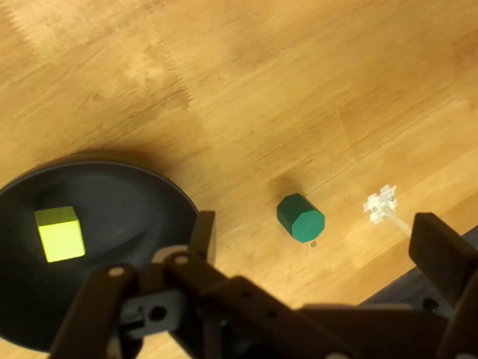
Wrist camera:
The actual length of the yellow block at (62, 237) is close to 43 mm.
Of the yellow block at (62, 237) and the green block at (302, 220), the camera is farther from the green block.
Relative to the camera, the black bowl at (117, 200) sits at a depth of 324 mm.
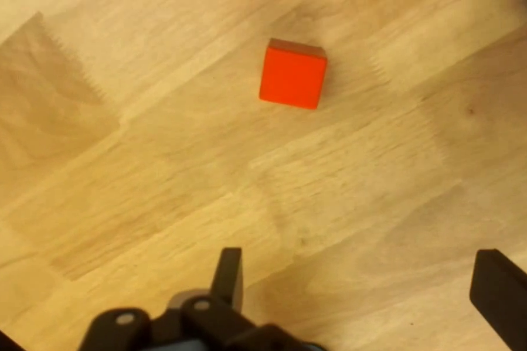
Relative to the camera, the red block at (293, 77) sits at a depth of 233 mm.
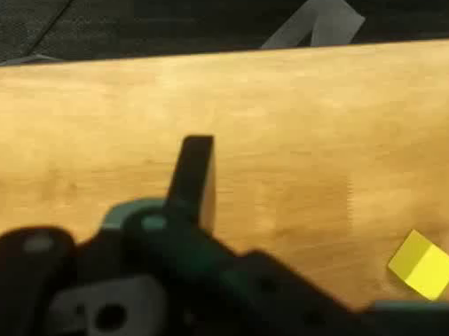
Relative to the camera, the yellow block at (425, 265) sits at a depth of 462 mm.
